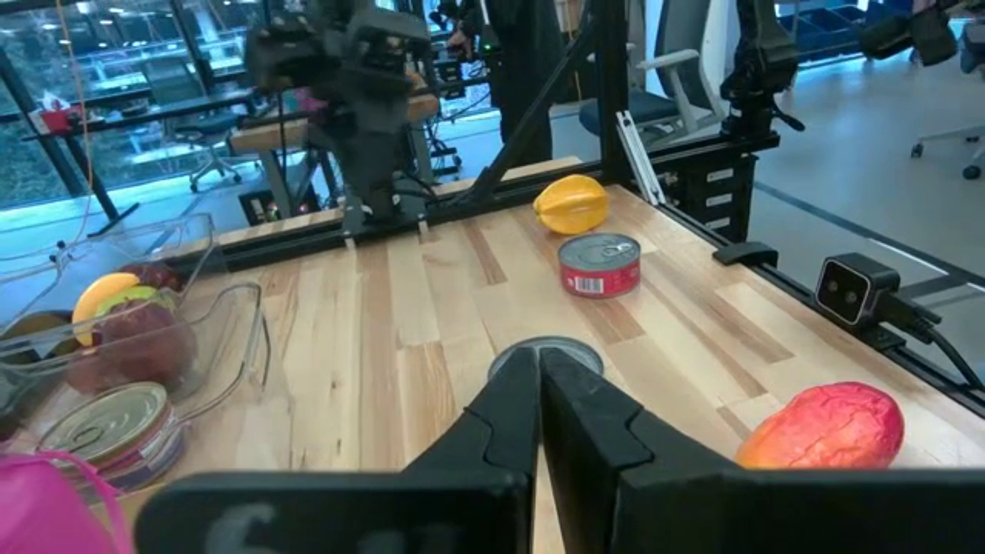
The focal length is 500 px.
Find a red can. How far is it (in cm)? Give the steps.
Pixel: (601, 256)
Edge pixels: (560, 266), (639, 266)
Span in pixels = 639 − 560 = 79 px
True span ≈ 7.7 cm
Depth = focal length × true span ÷ span in pixels = 500 × 7.7 ÷ 79 = 48.7 cm
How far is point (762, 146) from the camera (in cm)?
79.2
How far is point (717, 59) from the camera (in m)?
2.208
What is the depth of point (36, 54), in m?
3.570
